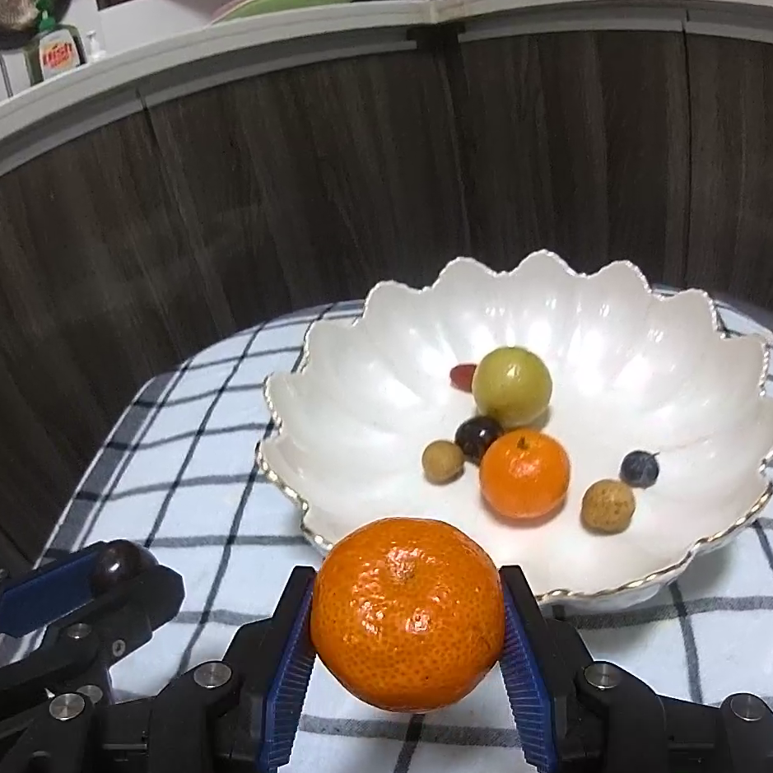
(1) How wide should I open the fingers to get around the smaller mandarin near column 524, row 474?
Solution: The smaller mandarin near column 524, row 474 measures 4.6 centimetres across.
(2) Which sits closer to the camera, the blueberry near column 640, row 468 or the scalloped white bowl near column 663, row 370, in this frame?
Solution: In the depth comparison of the blueberry near column 640, row 468 and the scalloped white bowl near column 663, row 370, the closer one is the blueberry.
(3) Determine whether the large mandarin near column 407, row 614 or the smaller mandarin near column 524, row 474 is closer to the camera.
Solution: Between the large mandarin near column 407, row 614 and the smaller mandarin near column 524, row 474, the one more in the foreground is the large mandarin.
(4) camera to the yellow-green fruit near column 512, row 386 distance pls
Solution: In camera coordinates, the yellow-green fruit near column 512, row 386 has a depth of 27.9 centimetres.
